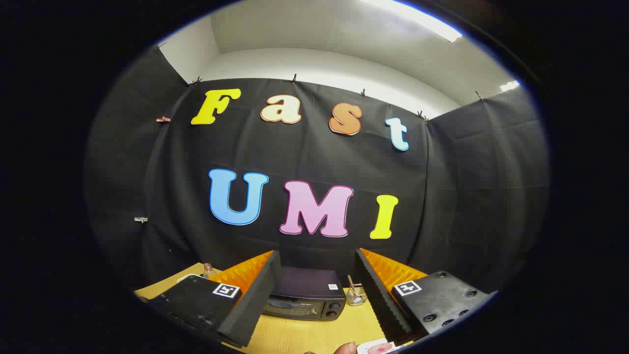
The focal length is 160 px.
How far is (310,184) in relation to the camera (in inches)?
33.56

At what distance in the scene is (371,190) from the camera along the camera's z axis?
915 mm

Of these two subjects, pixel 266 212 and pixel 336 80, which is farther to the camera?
pixel 336 80

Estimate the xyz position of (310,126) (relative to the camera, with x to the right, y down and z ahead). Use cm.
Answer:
(-4.7, -39.1, 90.1)

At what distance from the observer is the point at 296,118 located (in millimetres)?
896

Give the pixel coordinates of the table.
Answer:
[314, 334]

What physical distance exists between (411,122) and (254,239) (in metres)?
1.461

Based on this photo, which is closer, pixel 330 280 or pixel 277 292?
pixel 277 292

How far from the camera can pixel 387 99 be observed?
3.569 feet

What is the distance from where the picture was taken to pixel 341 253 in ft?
2.719

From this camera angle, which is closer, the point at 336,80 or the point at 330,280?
the point at 330,280

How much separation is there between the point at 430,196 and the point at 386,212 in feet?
1.345

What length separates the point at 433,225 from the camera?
88.9 cm

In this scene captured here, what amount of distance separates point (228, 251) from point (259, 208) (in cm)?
35.3

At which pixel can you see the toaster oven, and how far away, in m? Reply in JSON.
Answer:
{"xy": [305, 295], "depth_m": 0.392}

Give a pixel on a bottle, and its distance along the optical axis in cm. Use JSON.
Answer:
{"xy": [208, 269], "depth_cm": 39.5}

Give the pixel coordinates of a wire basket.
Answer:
[356,295]

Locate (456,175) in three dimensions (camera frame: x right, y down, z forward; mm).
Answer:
(985, -64, 832)

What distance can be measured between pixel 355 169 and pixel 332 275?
652mm

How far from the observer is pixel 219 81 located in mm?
810

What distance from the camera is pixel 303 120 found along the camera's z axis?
0.898 m
